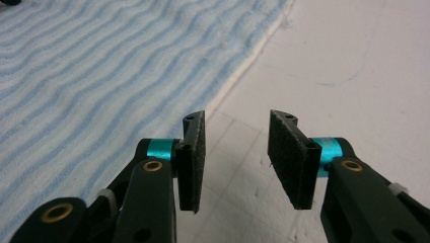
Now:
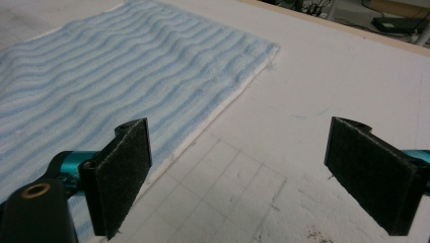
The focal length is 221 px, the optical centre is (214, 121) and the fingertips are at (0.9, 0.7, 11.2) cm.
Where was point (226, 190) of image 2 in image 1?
[249, 183]
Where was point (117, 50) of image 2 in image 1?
[98, 18]
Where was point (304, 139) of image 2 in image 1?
[335, 111]
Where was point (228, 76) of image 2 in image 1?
[237, 40]
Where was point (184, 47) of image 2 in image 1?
[179, 7]
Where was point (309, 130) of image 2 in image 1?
[340, 99]
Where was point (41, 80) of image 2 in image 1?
[10, 63]
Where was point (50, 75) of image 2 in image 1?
[21, 55]
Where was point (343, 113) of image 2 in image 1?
[377, 76]
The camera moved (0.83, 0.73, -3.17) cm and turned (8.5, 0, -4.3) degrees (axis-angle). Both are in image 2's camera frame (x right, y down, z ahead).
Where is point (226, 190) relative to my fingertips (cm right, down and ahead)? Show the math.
In image 1: (249, 183)
Lens distortion: small
Corrected for the turn = (249, 183) rotated by (-8.5, 0, 4.3) degrees = (245, 223)
Disparity in y = 223 − 190 = 33 px
Pixels from centre = 223 − 121 = 102 px
Depth = (focal length × move down − pixels from centre × move ahead) ÷ disparity = (221 × 0.73 − 102 × (-3.17)) ÷ 33 = (161.33 − (-323.34)) ÷ 33 = 484.67 ÷ 33 = 14.7 cm
Right of the camera = (x − centre x) × depth ÷ focal length = (226 − 214) × 14.7 ÷ 221 = 0.8 cm
Down from the camera = (y − centre y) × depth ÷ focal length = (190 − 121) × 14.7 ÷ 221 = 4.6 cm
Offset = (right, down, depth) − fingertips = (0.8, 4.6, 14.7) − (0.9, 0.7, 11.2) = (-0.1, 3.9, 3.5) cm
Would the fingertips close on that exact spot? no
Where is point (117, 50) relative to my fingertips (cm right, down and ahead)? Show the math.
In image 1: (98, 18)
Lens distortion: small
Corrected for the turn = (98, 18) rotated by (-8.5, 0, 4.3) degrees = (111, 48)
Disparity in x = 111 − 117 = -6 px, too small to triangulate
Depth ≈ 26.3 cm
Right of the camera ≈ -11.7 cm
Down from the camera ≈ -8.5 cm
Offset = (right, down, depth) − fingertips = (-11.7, -8.5, 26.3) − (0.9, 0.7, 11.2) = (-12.6, -9.2, 15.1) cm
Would the fingertips close on that exact spot? no
